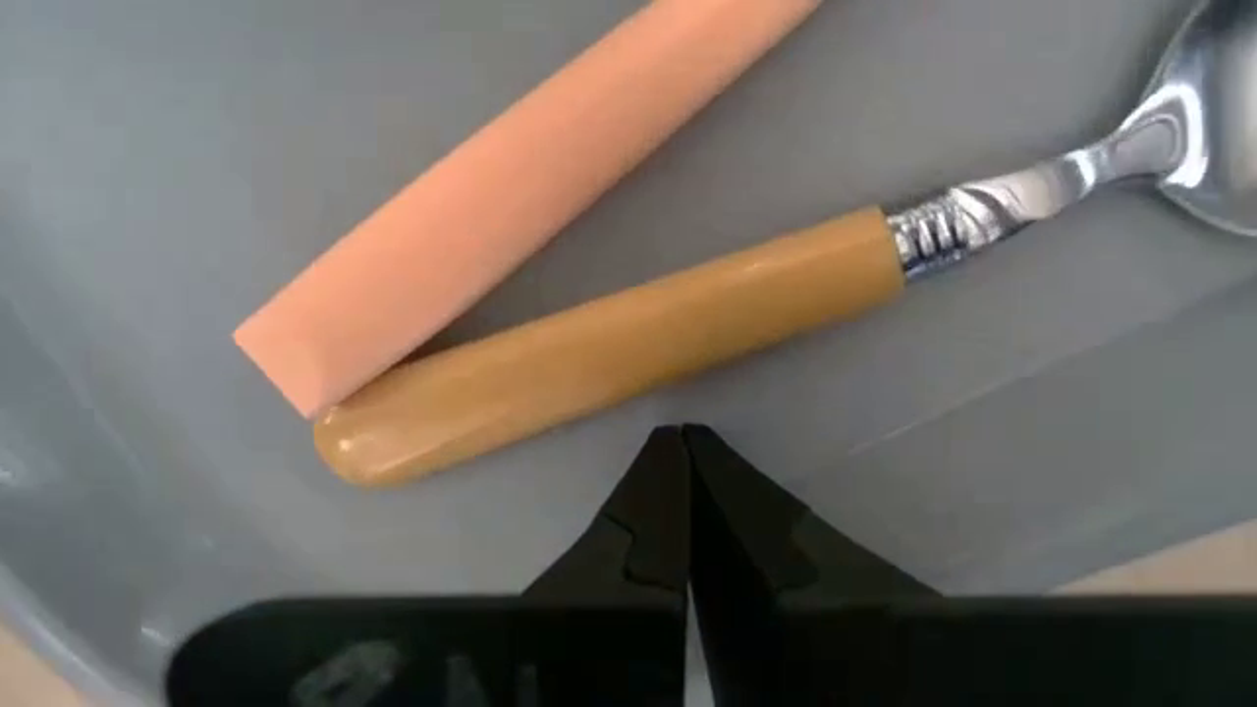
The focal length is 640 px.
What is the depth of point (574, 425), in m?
0.109
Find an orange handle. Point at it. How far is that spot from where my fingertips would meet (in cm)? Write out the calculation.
Where the fingertips would meet: pixel (691, 463), depth ≈ 10.9 cm
Orange handle: pixel (474, 399), depth ≈ 9.7 cm
Ahead = object depth - fingertip depth = 9.7 - 10.9 = -1.2 cm
Right of the fingertips ≈ -3.4 cm
Down from the fingertips ≈ -1.2 cm
Straight-line distance = √(ahead² + right² + down²) = √((-1.2)² + (-3.4)² + (-1.2)²) = 3.8 cm
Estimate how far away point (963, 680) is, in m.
0.036
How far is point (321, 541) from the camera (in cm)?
11.7
